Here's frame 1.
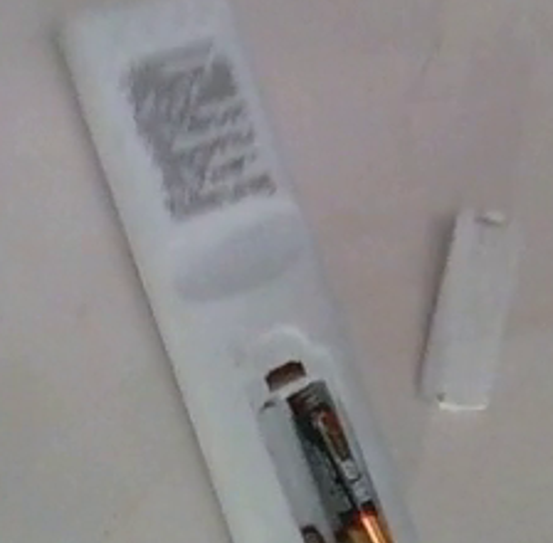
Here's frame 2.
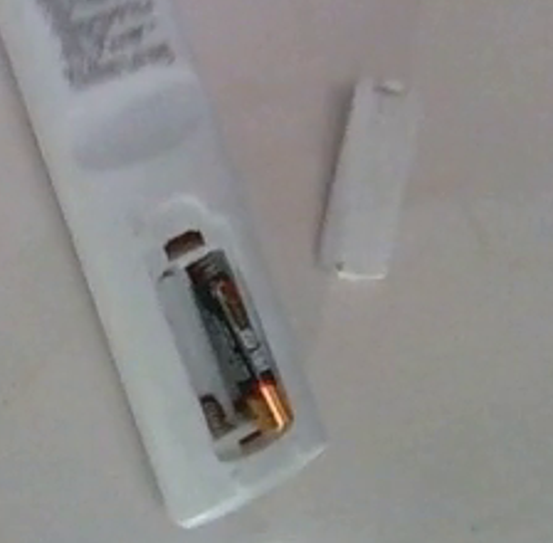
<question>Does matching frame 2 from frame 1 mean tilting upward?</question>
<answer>No.</answer>
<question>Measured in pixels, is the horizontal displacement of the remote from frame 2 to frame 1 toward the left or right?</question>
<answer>Right.</answer>
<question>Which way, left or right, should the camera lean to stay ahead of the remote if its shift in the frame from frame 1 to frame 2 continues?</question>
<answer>Left.</answer>
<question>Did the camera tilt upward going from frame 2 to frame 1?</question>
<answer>Yes.</answer>
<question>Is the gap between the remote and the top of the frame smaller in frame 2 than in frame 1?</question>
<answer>Yes.</answer>
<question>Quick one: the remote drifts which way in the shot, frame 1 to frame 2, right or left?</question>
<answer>Left.</answer>
